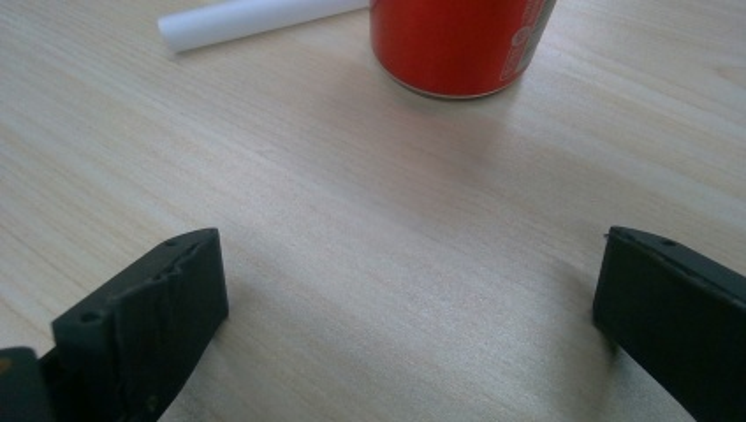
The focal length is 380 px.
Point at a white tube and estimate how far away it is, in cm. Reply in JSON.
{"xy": [213, 23], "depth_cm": 14.1}
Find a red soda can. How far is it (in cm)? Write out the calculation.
Location: (454, 46)
Edges: (373, 49), (533, 49)
Apparent span = 533 − 373 = 160 px
Real span ≈ 5.0 cm
Depth = focal length × real span / apparent span = 380 × 5.0 / 160 = 11.9 cm
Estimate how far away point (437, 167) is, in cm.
11.8
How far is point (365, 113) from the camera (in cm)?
12.7
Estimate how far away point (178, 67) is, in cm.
13.7
